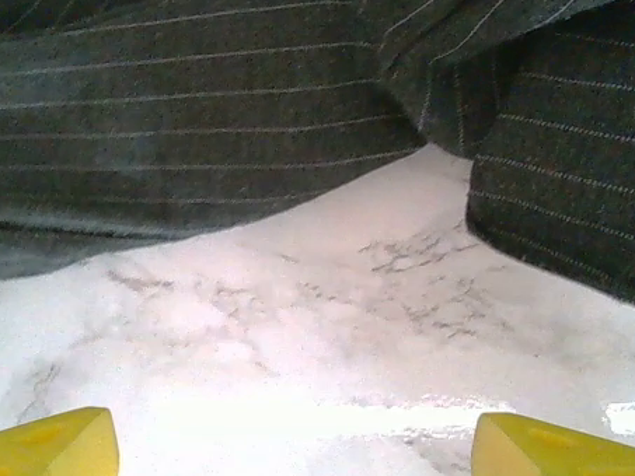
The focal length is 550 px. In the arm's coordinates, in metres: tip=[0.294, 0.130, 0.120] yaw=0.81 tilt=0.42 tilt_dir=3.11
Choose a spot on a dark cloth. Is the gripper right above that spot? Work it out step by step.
Dark cloth: at (90, 70)
Spot straight below the gripper: (383, 290)
Gap right in the picture: about -0.096 m
Gap up in the picture: about 0.077 m
Picture right, in the arm's axes = (cos(yaw), sin(yaw)) = (cos(0.81), sin(0.81)) = (0.689, 0.724)
Picture up, in the arm's axes = (-sin(yaw), cos(yaw)) = (-0.724, 0.689)
Move = gap right * picture right + gap up * picture up = -0.096 * (0.689, 0.724) + 0.077 * (-0.724, 0.689) = (-0.122, -0.016) m
Target = tip + move = (0.294, 0.130) + (-0.122, -0.016) = (0.172, 0.114) m
Distance to move = sqrt((-0.122)^2 + (-0.016)^2) = 0.123 m
Lined up (within 0.02 m)? 0.123 >= 0.02, so no
